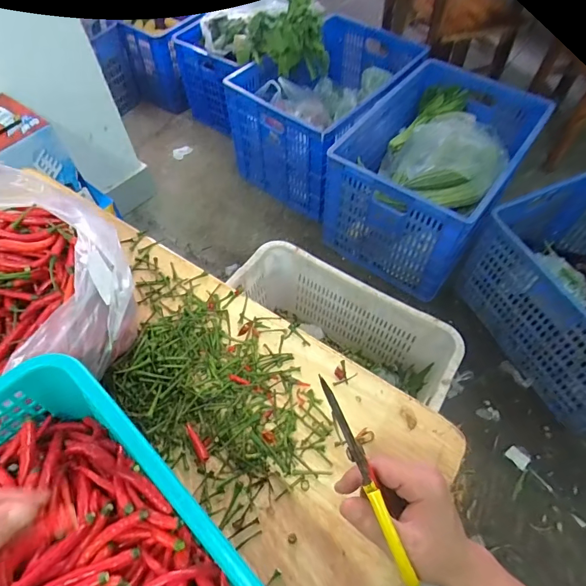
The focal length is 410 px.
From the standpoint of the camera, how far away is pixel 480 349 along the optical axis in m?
1.39

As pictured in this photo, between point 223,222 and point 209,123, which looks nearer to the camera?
point 223,222

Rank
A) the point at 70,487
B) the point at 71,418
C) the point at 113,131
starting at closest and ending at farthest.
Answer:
the point at 70,487
the point at 71,418
the point at 113,131

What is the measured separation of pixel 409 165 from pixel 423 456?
3.786 feet

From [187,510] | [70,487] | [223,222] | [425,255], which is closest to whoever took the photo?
[187,510]

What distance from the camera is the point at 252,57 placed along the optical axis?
5.023ft

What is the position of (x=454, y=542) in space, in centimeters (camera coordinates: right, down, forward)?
(13.2, 20.3, 33.4)

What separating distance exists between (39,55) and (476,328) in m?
1.55

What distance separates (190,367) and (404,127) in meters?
1.45

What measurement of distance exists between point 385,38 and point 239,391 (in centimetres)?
173.0

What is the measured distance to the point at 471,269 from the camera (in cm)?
136.1

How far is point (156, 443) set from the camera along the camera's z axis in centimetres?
43.2

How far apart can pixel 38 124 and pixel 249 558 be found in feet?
3.54

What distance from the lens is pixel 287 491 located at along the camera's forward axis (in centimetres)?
40.6

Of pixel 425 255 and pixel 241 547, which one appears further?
pixel 425 255

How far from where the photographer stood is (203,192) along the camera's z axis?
1.73 meters

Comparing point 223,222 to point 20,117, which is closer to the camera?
point 20,117

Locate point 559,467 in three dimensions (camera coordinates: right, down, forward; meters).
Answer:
(0.726, 0.477, 1.115)

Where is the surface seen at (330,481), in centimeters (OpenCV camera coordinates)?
(3.8, 19.0, 41.3)

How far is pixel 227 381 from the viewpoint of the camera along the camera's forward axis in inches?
18.33

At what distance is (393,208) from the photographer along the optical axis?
1.23 meters

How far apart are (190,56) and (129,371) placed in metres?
1.67

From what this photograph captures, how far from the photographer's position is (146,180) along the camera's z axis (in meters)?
1.73
